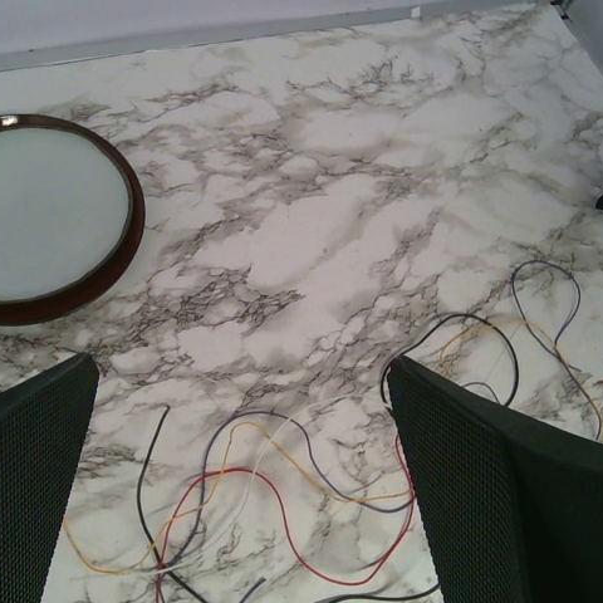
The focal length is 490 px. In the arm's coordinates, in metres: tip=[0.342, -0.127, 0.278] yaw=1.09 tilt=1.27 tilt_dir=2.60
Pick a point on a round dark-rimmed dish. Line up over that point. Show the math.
Round dark-rimmed dish: pixel (77, 294)
Where the gripper would land: (174, 450)
Offset right in the image ≈ -0.087 m
Offset up in the image ≈ 0.118 m
Image right, in the arm's axes = (cos(yaw), sin(yaw)) = (cos(1.09), sin(1.09)) = (0.462, 0.887)
Image up, in the arm's axes = (-sin(yaw), cos(yaw)) = (-0.887, 0.462)
Move = offset right · image right + offset up · image up = -0.087 · (0.462, 0.887) + 0.118 · (-0.887, 0.462) = (-0.145, -0.023) m
Goal = tip + move = (0.342, -0.127) + (-0.145, -0.023) = (0.197, -0.150) m
Length of the move = √((-0.145)² + (-0.023)²) = 0.147 m
Lined up to begin with (within 0.02 m)? 0.147 ≥ 0.02, so no
